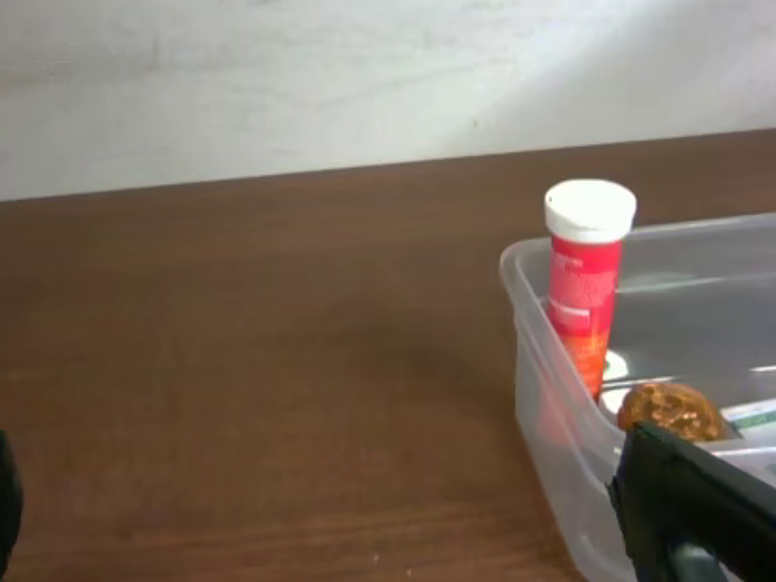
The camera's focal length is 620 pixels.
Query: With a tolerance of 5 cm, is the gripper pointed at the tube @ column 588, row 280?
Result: no
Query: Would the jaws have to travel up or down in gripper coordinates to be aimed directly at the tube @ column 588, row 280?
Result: Down.
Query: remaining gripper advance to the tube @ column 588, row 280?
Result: Roughly 151 mm.
